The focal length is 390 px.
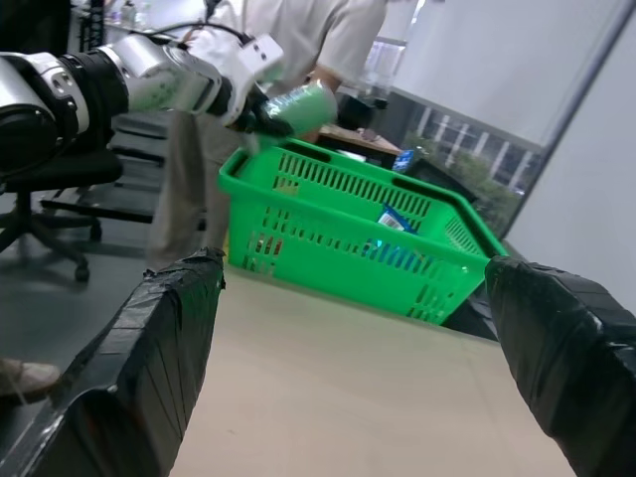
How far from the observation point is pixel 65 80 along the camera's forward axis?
1.007ft

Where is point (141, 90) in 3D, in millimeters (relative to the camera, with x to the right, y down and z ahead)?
(-155, -133, 351)

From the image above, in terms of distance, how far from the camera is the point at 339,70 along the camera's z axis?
0.961 meters

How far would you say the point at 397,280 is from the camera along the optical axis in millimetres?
498

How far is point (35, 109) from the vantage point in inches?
11.10

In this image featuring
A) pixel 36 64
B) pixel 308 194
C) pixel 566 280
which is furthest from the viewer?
pixel 308 194

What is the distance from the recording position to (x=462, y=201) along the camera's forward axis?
2.179 ft

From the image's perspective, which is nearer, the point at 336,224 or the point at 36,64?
the point at 36,64

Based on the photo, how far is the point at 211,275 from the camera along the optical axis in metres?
0.088

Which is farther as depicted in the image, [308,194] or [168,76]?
[308,194]

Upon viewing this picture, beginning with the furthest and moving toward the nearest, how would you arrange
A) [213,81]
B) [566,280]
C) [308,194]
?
[308,194]
[213,81]
[566,280]

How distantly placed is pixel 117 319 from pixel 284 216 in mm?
406

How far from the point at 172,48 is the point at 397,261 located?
33.8 cm

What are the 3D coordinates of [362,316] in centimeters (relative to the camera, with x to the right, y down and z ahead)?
(6.3, 10.0, 50.4)

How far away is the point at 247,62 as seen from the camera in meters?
0.433

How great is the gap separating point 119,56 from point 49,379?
1.032 m

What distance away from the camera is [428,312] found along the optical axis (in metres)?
0.519

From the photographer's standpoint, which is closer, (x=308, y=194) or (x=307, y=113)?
(x=307, y=113)

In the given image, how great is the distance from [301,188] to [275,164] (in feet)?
0.207

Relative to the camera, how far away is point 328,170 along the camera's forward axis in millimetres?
703

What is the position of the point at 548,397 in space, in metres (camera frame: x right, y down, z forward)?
(0.045, 0.030, 0.074)

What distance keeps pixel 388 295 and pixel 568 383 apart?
1.473 ft

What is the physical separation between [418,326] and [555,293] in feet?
1.531
